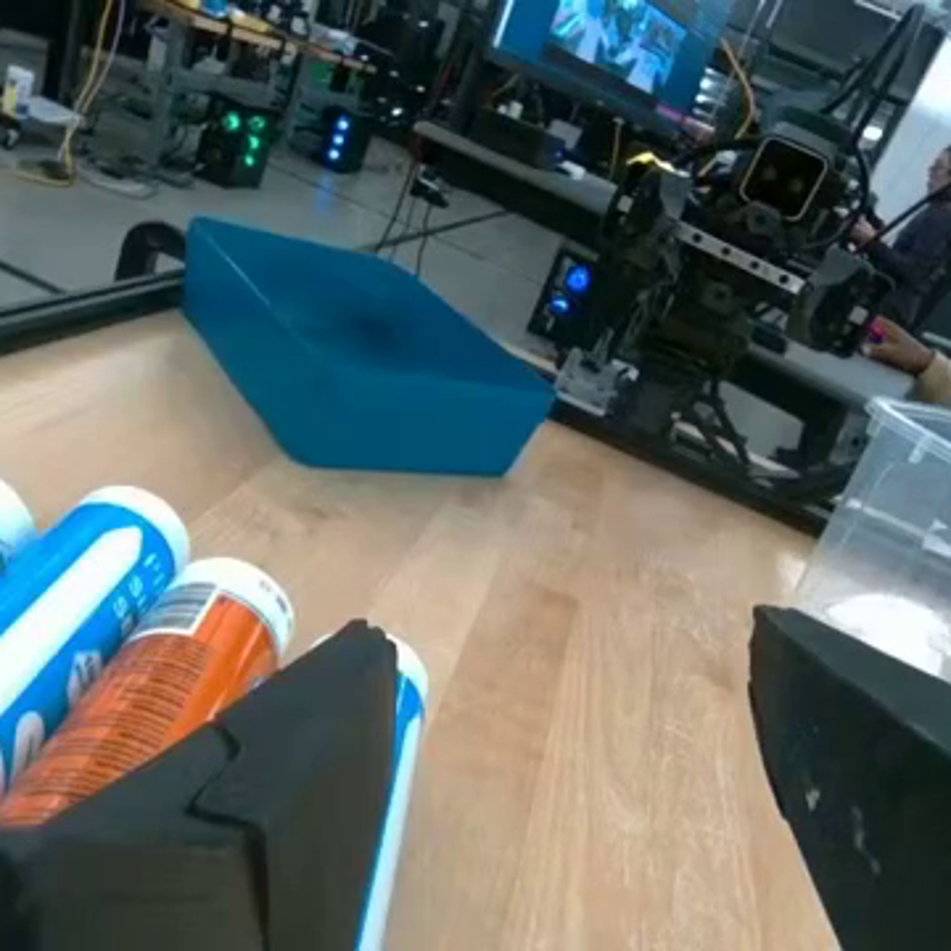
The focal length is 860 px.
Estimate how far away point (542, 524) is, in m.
0.544
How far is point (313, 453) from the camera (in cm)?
48.8
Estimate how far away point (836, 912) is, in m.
0.085
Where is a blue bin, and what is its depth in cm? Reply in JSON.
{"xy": [384, 387], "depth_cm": 47.5}
